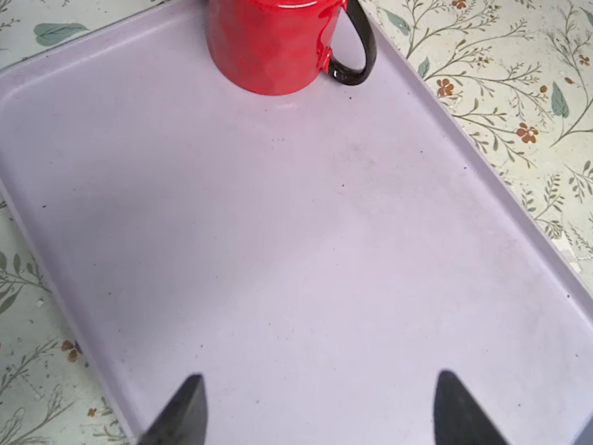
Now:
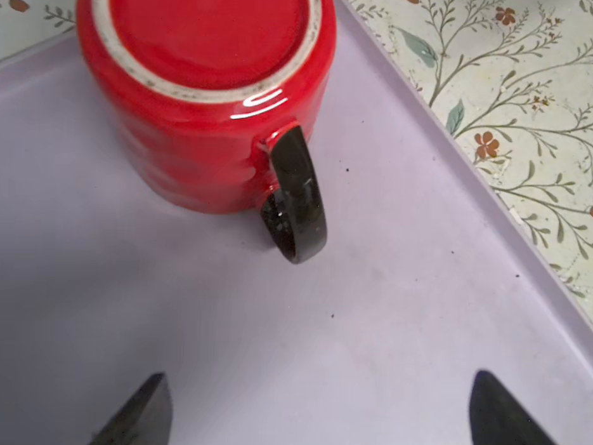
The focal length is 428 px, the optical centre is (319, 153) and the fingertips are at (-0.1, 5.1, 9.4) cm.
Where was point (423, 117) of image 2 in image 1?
[401, 65]
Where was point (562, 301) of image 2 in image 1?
[496, 184]
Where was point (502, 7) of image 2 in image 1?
out of view
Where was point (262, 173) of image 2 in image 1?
[312, 51]
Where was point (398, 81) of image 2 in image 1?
[384, 42]
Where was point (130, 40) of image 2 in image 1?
out of view
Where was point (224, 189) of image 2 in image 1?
[289, 64]
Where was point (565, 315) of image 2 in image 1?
[498, 194]
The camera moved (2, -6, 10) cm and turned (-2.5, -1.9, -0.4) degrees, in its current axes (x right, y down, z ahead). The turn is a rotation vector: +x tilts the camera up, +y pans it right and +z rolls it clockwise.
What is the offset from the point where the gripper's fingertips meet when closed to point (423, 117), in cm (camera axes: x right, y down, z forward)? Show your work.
Same point in image 1: (401, 65)
Lens distortion: small, but non-square pixels can throw off triangulation
Depth ≈ 22.6 cm
Right of the camera = (x - centre x) * depth / focal length = (423 - 319) * 22.6 / 428 = 5.5 cm
Down from the camera = (y - centre y) * depth / focal length = (117 - 153) * 22.6 / 428 = -1.9 cm
Offset = (right, down, depth) - fingertips = (5.5, -1.9, 22.6) - (-0.1, 5.1, 9.4) = (5.6, -7.0, 13.2) cm
Is that point where the fingertips would close? no
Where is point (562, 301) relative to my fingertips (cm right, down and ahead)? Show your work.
Same point in image 1: (496, 184)
Lens distortion: small
Without the rotation = (496, 184) rotated by (2.5, 1.9, 0.4) degrees = (512, 167)
Disparity in y = 167 - 301 = -134 px
Pixels from centre = 167 - 153 = 14 px
Depth = (focal length * move down - pixels from centre * move ahead) / disparity = (428 * (-6) - 14 * 10) / (-134) = (-2568 - 140) / (-134) = -2708 / (-134) = 20.2 cm
Right of the camera ≈ 11.5 cm
Down from the camera ≈ 6.5 cm
Offset = (right, down, depth) - fingertips = (11.5, 6.5, 20.2) - (-0.1, 5.1, 9.4) = (11.6, 1.4, 10.8) cm
Is that point where the fingertips would close? no
